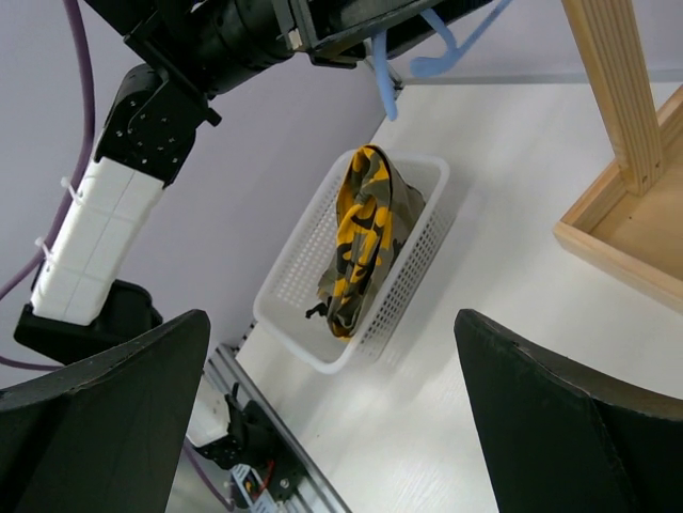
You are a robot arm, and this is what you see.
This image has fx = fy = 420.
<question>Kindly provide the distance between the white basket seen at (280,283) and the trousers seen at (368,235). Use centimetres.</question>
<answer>Approximately 28.8 centimeters.</answer>
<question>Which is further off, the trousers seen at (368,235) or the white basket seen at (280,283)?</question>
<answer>The white basket.</answer>
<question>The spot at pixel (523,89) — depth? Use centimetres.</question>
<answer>Approximately 69.0 centimeters.</answer>
